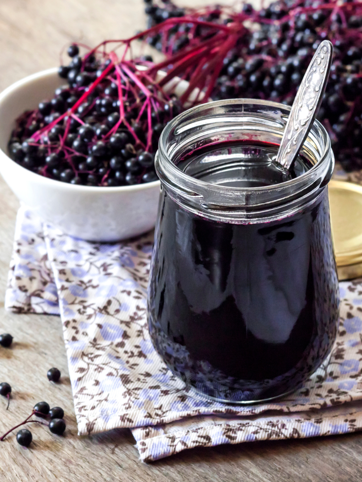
Which object is physically larger, the glass jar at [242, 253] or the jar rim at [239, 194]?
the glass jar
How much is the width of the glass jar at [242, 253]? [centimetres]
7.2 centimeters
How far is the jar rim at [239, 194] located from the glass jar at [242, 253]? [centimetres]
2.5 centimeters
For this image, determine the depth of the jar rim at [239, 194]. [centimetres]
32.9 centimeters
